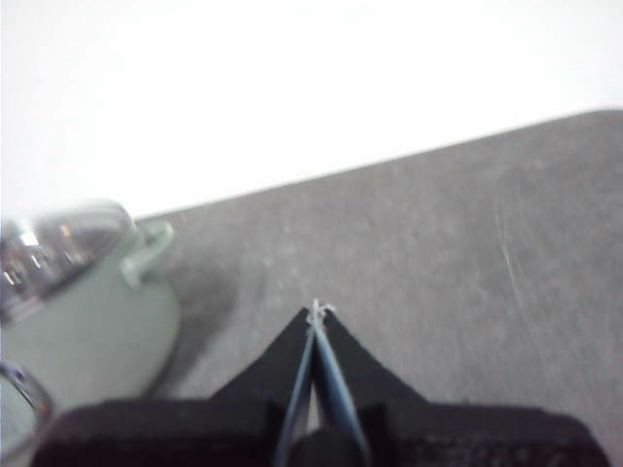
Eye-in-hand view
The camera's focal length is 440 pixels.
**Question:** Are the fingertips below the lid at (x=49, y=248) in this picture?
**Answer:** Yes.

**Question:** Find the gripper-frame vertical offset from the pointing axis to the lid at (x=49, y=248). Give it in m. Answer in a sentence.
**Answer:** In the gripper frame, the vertical correction needed to align with the lid at (x=49, y=248) is 0.107 m down.

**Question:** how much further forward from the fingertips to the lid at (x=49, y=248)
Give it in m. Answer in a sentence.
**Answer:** The axial distance from the jaws to the lid at (x=49, y=248) is 0.301 m.

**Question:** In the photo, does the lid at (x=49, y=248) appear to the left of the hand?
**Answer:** Yes

